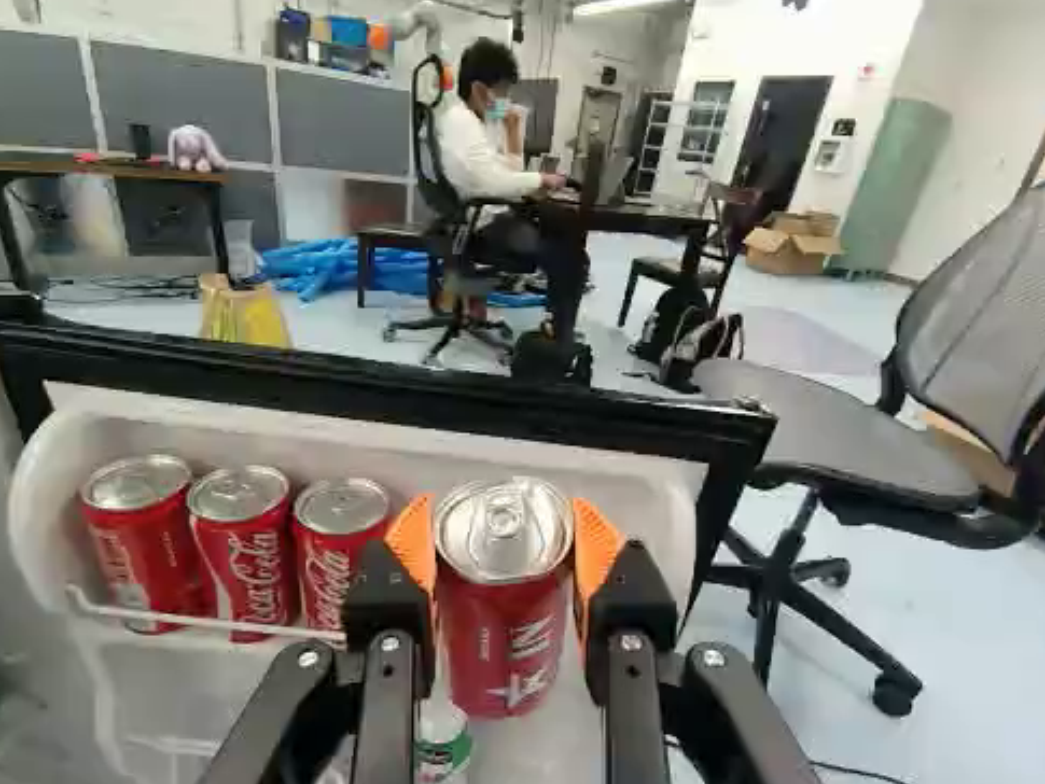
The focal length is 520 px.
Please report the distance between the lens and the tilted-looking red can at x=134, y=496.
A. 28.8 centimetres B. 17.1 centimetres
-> A. 28.8 centimetres
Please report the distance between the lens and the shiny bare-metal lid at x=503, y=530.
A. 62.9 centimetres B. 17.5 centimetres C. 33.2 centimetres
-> B. 17.5 centimetres
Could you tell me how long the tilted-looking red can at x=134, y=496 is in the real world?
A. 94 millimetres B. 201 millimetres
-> A. 94 millimetres
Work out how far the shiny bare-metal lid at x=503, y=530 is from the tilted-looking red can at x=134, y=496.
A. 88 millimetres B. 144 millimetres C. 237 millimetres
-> C. 237 millimetres
